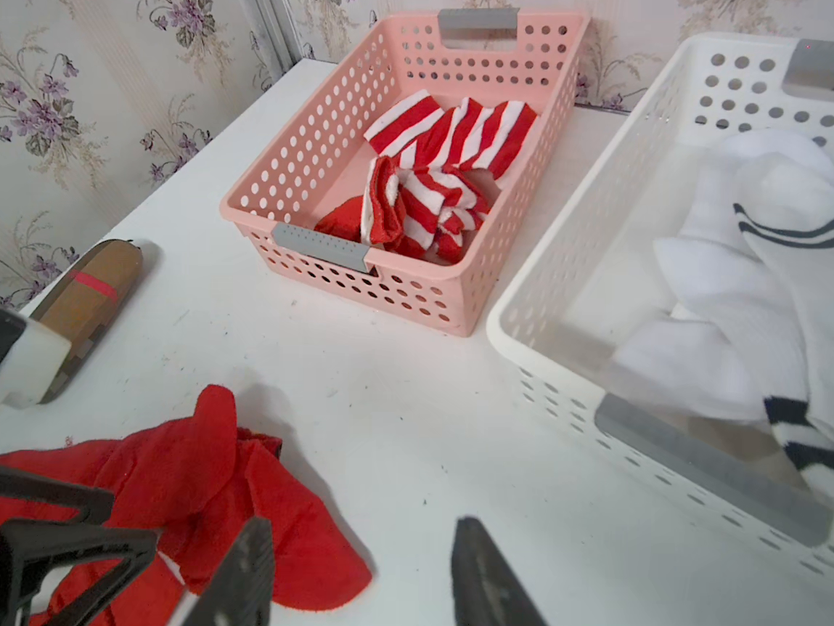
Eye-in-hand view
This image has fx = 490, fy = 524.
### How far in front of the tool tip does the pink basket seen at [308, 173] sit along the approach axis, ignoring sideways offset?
approx. 0.389 meters

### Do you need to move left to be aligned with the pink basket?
yes

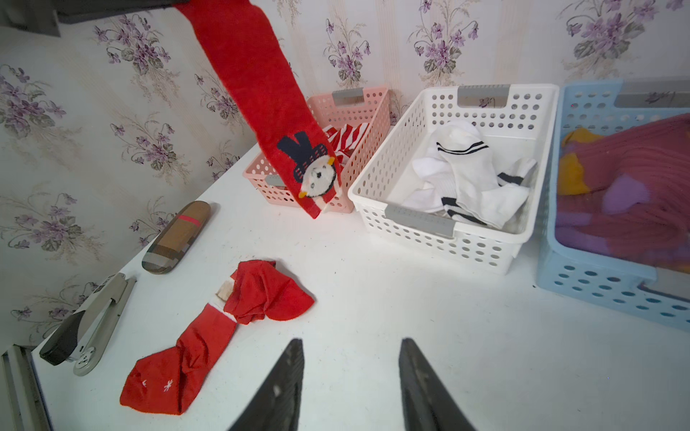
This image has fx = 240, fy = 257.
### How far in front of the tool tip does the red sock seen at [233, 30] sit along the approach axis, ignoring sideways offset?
approx. 0.179 meters

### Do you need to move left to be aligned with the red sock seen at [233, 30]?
yes

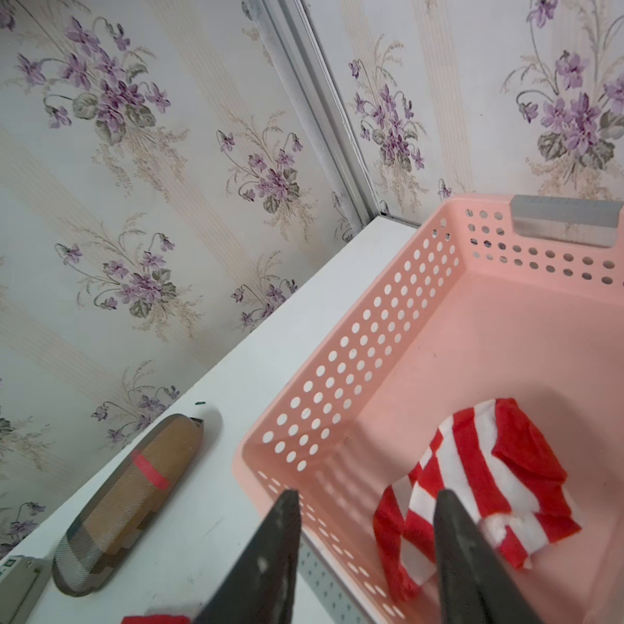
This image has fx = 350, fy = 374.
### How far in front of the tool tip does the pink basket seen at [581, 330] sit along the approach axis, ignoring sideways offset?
approx. 0.189 meters

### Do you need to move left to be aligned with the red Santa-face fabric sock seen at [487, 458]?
no

